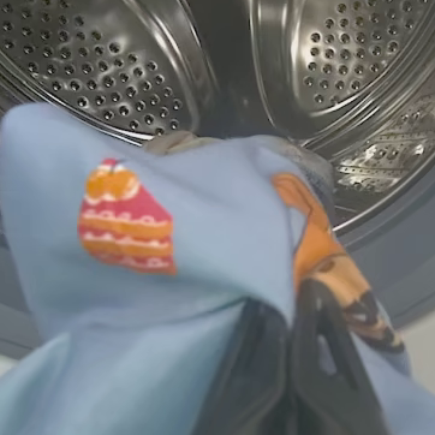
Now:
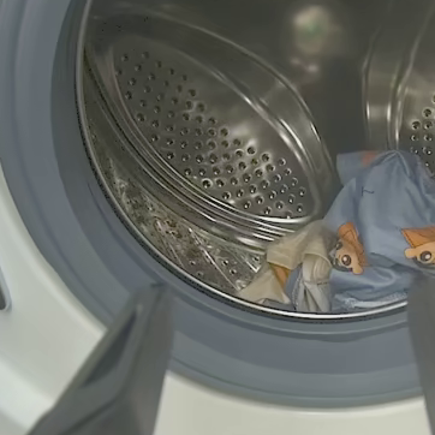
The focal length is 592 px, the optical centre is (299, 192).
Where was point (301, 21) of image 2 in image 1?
out of view
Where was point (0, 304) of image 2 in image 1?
out of view
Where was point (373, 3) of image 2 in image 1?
out of view
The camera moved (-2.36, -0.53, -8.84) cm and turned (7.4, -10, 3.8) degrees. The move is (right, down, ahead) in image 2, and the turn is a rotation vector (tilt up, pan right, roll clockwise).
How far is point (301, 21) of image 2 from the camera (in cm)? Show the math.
Same point in image 1: out of view, so can't triangulate
Depth ≈ 57.9 cm
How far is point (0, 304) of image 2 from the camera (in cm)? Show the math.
Same point in image 1: out of view, so can't triangulate
Depth ≈ 32.4 cm
